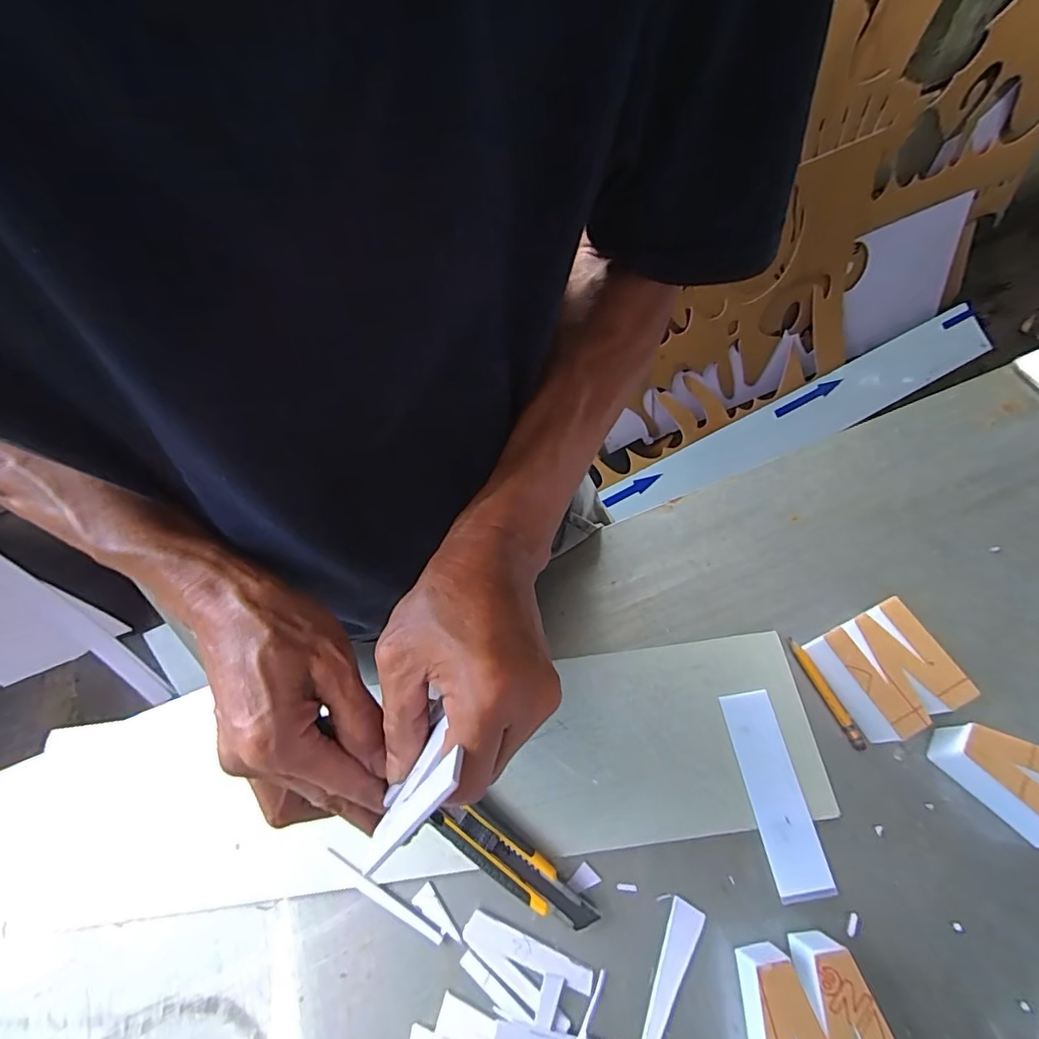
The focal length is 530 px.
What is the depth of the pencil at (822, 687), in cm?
42.2
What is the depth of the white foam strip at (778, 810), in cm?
39.0
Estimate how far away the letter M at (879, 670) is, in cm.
40.9
